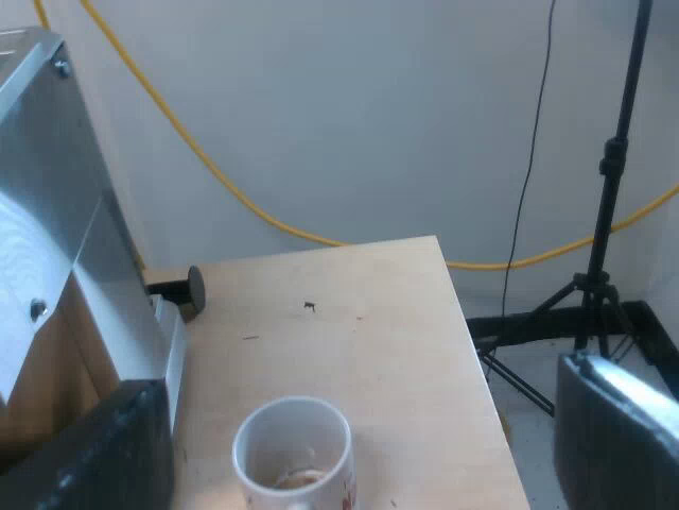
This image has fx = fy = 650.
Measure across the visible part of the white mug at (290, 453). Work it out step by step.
Actual span ≈ 8.1 cm
Edges: (231, 453), (353, 453)
Span in pixels = 353 - 231 = 122 px
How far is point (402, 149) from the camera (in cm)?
115.8
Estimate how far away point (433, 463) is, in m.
0.529
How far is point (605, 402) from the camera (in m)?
0.091
